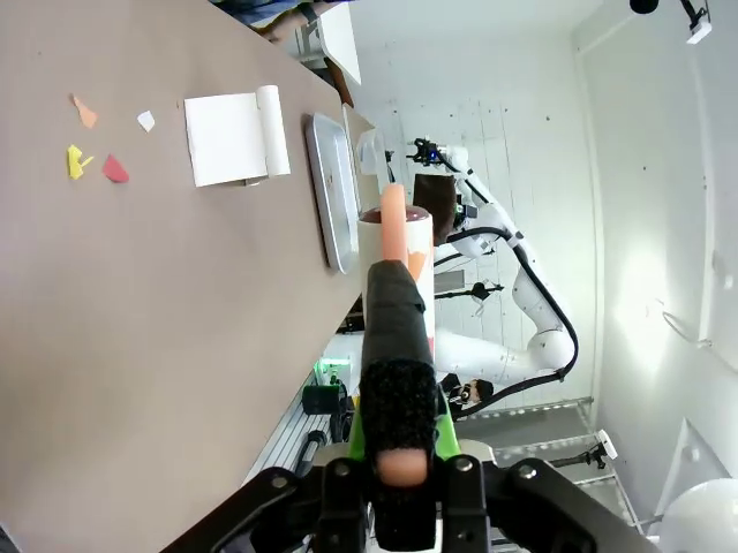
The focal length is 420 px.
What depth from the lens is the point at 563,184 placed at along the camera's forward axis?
3608 millimetres

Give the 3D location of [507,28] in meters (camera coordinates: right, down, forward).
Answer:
(1.271, -2.334, 3.199)

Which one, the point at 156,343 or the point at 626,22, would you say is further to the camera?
the point at 626,22

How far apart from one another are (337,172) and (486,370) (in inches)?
26.04

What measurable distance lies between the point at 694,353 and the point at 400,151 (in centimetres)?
303.2

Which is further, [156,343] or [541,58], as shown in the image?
[541,58]

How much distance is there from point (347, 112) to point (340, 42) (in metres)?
0.940

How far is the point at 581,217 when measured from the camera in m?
3.632

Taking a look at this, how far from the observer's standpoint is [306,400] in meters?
1.044

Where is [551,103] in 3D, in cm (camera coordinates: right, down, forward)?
(172.0, -169.4, 344.2)

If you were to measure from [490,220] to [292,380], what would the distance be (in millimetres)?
754

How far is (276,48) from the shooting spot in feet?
2.270

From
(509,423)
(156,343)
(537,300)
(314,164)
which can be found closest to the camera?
(156,343)

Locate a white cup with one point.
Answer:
(371, 248)

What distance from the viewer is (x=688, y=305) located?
2.077m

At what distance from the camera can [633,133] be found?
255.9cm

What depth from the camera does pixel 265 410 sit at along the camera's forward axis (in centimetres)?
53.0

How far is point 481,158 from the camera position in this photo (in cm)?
372.4
